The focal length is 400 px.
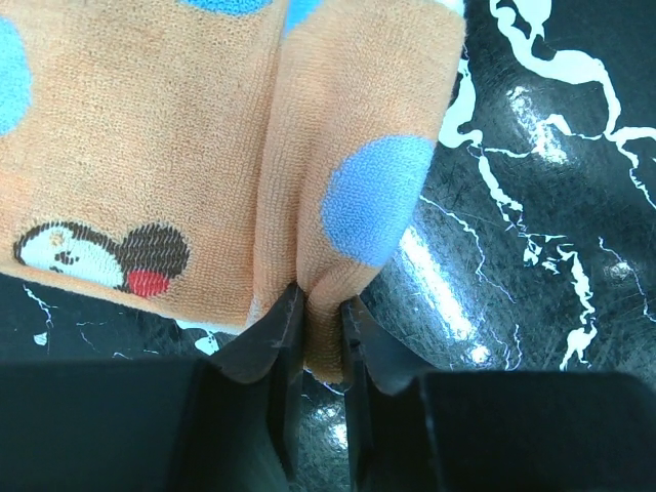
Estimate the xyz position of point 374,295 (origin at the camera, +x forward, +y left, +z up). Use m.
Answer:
(0.159, -0.018, -0.018)

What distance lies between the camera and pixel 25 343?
6.51 inches

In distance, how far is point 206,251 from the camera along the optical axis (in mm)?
138

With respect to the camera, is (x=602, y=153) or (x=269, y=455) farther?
(x=602, y=153)

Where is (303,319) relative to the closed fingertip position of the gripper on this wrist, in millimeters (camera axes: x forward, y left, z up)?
(-18, 6, -3)

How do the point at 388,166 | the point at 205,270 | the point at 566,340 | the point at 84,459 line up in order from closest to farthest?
the point at 84,459
the point at 388,166
the point at 205,270
the point at 566,340

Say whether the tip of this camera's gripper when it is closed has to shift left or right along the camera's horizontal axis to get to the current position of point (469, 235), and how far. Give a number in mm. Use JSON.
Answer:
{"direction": "right", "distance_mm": 56}

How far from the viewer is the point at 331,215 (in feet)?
0.403

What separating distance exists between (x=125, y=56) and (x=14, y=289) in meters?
0.106

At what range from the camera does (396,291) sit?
158 mm

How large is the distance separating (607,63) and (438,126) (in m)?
0.079

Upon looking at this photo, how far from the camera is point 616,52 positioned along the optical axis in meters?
0.145

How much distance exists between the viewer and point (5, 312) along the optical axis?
0.538 feet

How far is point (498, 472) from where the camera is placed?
0.029m

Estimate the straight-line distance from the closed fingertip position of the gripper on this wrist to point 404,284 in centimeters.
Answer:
3.3

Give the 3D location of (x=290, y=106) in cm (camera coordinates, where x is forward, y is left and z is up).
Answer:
(12.6, 1.2, 4.5)

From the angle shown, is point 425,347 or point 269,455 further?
point 425,347

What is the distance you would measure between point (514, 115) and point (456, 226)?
0.046 meters

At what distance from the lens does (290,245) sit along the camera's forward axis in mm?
134

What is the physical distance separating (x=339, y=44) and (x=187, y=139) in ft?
0.195

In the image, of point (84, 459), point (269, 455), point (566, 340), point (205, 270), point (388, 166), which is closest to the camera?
point (84, 459)

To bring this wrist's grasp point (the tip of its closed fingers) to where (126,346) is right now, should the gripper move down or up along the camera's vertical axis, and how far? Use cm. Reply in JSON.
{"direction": "down", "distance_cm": 2.1}

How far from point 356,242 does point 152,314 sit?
9.4cm

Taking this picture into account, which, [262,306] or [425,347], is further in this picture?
[425,347]

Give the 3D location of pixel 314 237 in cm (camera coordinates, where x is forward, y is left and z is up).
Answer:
(12.6, 0.5, 0.4)

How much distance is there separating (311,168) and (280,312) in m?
0.046

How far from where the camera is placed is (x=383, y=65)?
0.117 metres
